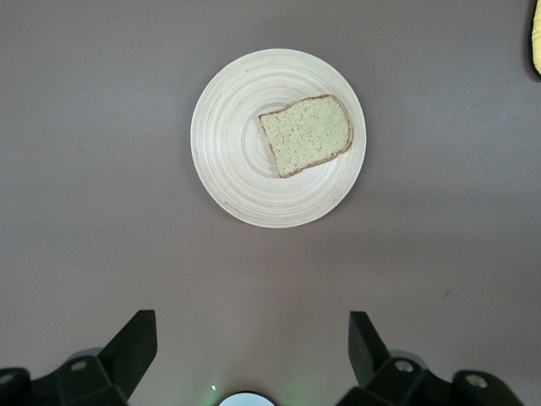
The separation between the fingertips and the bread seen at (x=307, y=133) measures 447 mm.
